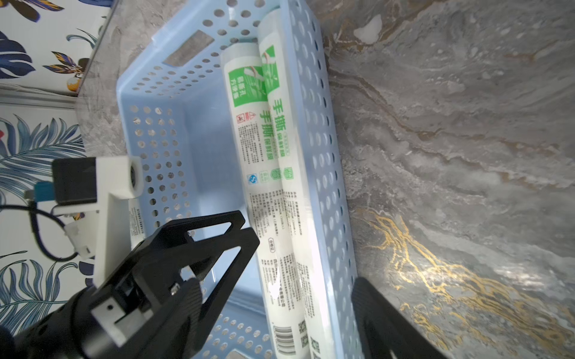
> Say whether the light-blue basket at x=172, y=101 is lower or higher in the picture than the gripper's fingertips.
Higher
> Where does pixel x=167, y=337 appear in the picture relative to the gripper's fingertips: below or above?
Below
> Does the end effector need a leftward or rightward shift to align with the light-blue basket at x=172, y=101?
left
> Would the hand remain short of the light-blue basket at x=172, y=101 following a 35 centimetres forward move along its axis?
Nope
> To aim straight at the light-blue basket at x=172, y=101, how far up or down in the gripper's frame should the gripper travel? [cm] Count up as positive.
+4.5
